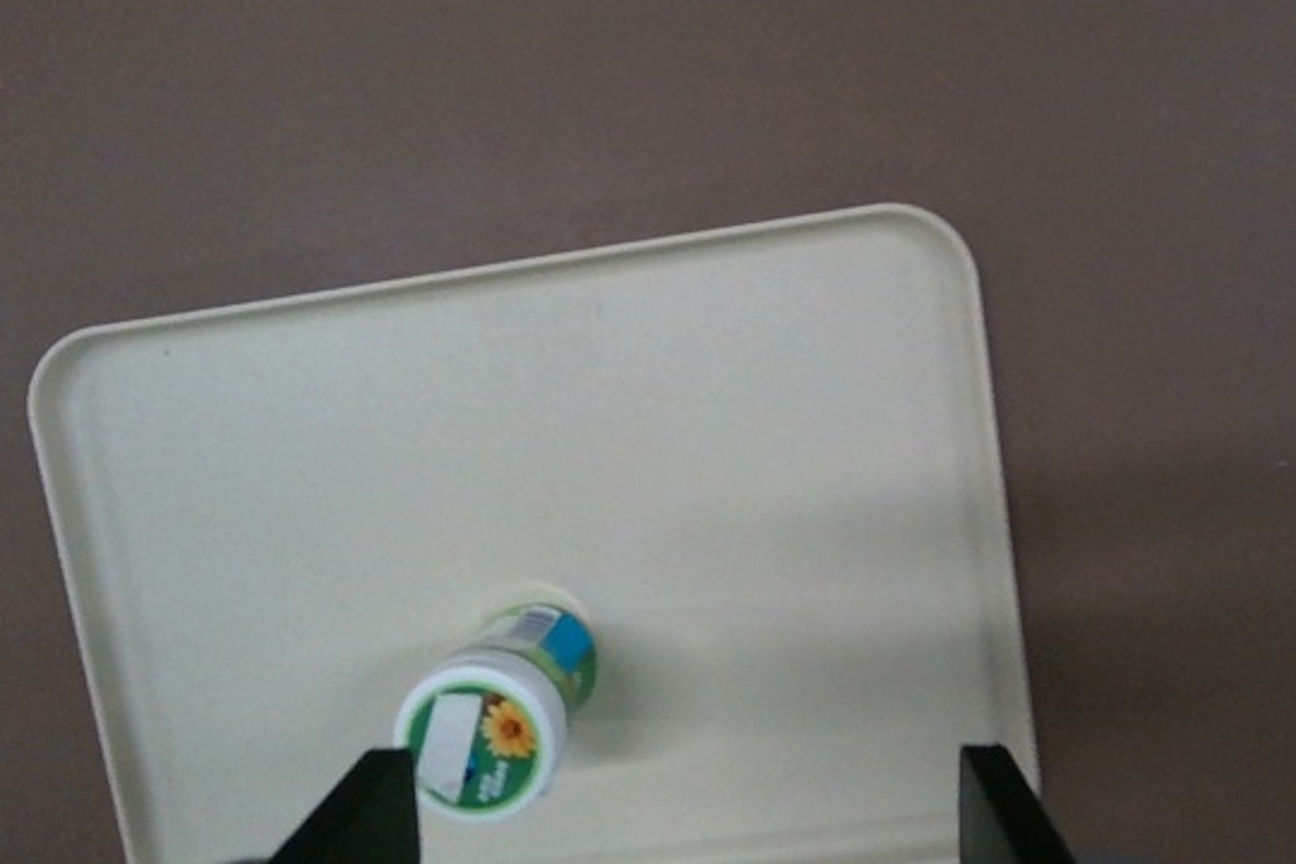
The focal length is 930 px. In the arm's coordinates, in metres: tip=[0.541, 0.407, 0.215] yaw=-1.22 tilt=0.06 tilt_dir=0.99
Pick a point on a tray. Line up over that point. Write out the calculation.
Tray: at (716, 440)
Where the gripper would land: (750, 522)
Offset right in the image ≈ -0.013 m
Offset up in the image ≈ 0.034 m
Image right, in the arm's axes = (cos(yaw), sin(yaw)) = (cos(-1.22), sin(-1.22)) = (0.344, -0.939)
Image up, in the arm's axes = (-sin(yaw), cos(yaw)) = (0.939, 0.344)
Move = offset right * image right + offset up * image up = -0.013 * (0.344, -0.939) + 0.034 * (0.939, 0.344) = (0.027, 0.024) m
Target = tip + move = (0.541, 0.407) + (0.027, 0.024) = (0.568, 0.431) m
Distance to move = sqrt(0.027^2 + 0.024^2) = 0.036 m
Lined up before the move (within 0.02 m)? 0.036 >= 0.02, so no
